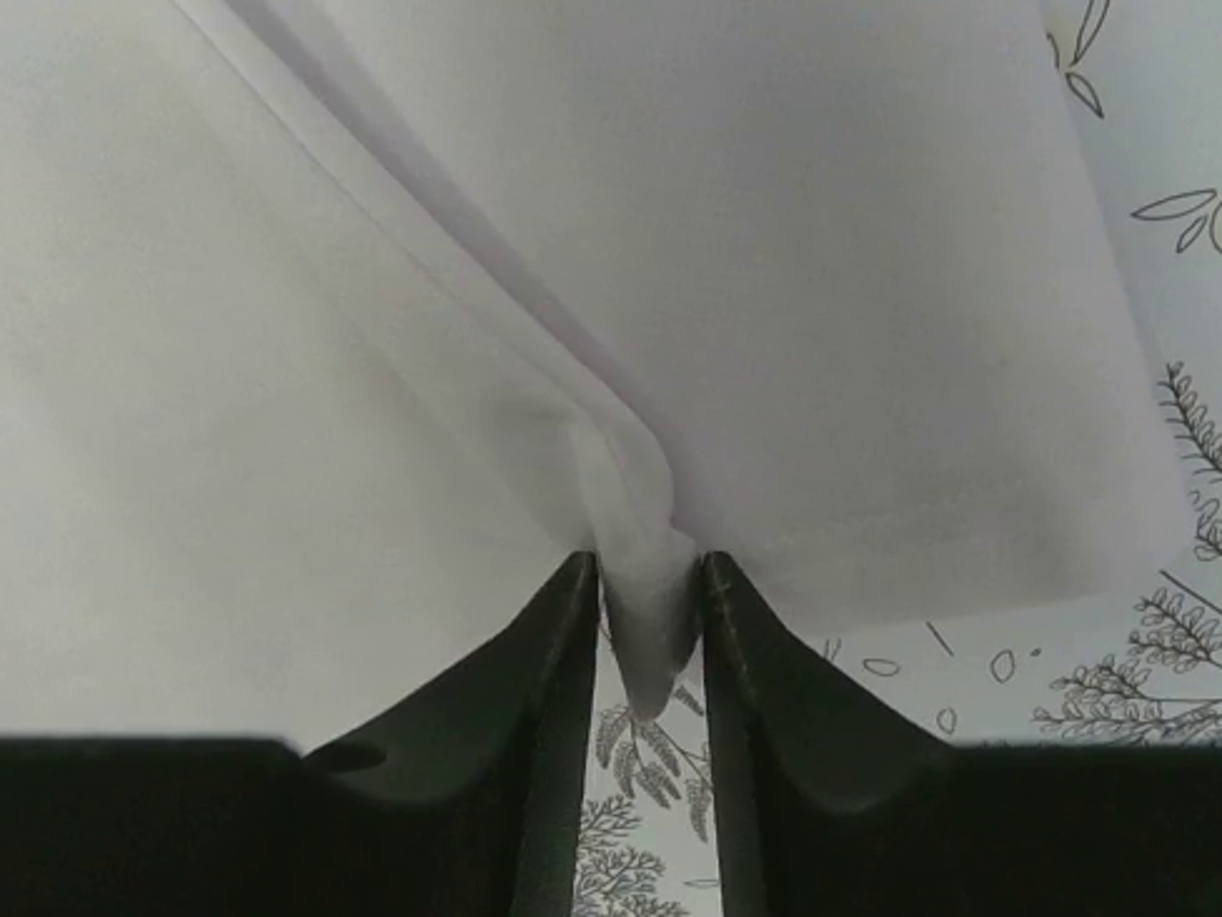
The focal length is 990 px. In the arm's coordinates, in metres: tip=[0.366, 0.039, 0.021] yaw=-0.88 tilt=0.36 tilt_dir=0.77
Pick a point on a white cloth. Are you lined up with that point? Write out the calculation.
White cloth: pixel (349, 204)
Spot straight below the gripper: (646, 545)
Offset right in the picture ≈ -0.039 m
Offset up in the picture ≈ 0.053 m
Picture right, in the arm's axes = (cos(yaw), sin(yaw)) = (cos(-0.88), sin(-0.88)) = (0.637, -0.771)
Picture up, in the arm's axes = (-sin(yaw), cos(yaw)) = (0.771, 0.637)
Move = offset right × picture right + offset up × picture up = -0.039 × (0.637, -0.771) + 0.053 × (0.771, 0.637) = (0.016, 0.064) m
New position = tip + move = (0.366, 0.039) + (0.016, 0.064) = (0.382, 0.103) m
Distance to move = √(0.016² + 0.064²) = 0.066 m
Lined up (within 0.02 m)? 0.066 ≥ 0.02, so no
